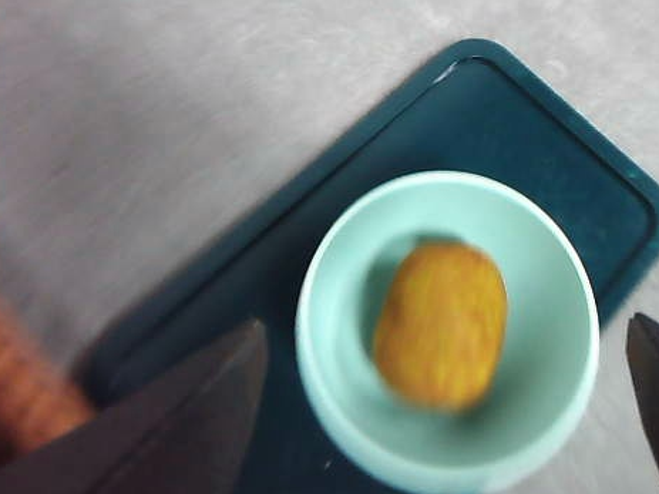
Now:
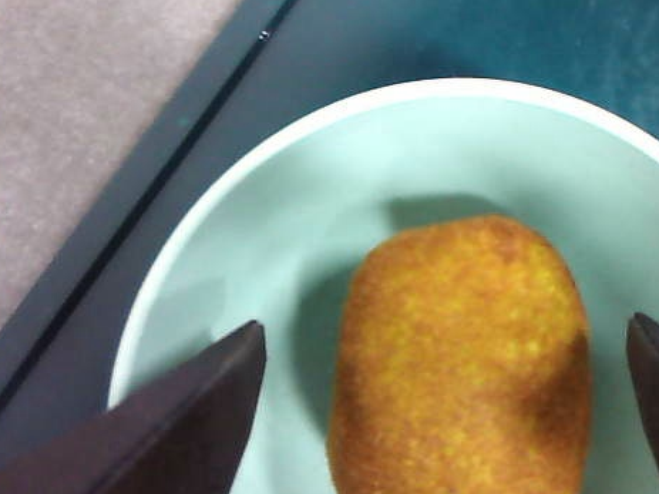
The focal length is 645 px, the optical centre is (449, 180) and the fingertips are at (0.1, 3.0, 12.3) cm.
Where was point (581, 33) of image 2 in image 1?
[527, 176]
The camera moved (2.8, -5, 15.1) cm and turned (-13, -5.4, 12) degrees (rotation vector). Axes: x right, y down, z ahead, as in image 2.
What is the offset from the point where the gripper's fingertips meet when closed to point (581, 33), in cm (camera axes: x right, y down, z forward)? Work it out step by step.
In image 1: (527, 176)
Lens distortion: small
With the camera's turn undone = (527, 176) rotated by (13, 5.4, -12) degrees = (574, 3)
Shift in y = 3 - 33 = -30 px
Pixels from centre = 3 - 180 = -177 px
Depth = (focal length × move down - pixels from centre × move ahead) / shift = (645 × (-5) - (-177) × 15.1) / (-30) = (-3225 - (-2672.7)) / (-30) = -552.3 / (-30) = 18.4 cm
Right of the camera = (x - centre x) × depth / focal length = (581 - 449) × 18.4 / 645 = 3.8 cm
Down from the camera = (y - centre y) × depth / focal length = (33 - 180) × 18.4 / 645 = -4.2 cm
From the fingertips = (right, down, depth) - fingertips = (3.8, -4.2, 18.4) - (0.1, 3.0, 12.3) = (3.7, -7.2, 6.1) cm
Is that point where the fingertips would close? no
